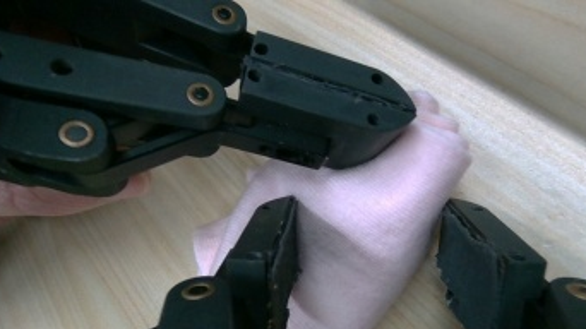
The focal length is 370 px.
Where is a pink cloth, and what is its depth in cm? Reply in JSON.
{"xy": [370, 204], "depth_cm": 8.6}
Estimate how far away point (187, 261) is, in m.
0.139
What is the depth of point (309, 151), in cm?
8.6
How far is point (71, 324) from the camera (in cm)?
15.0
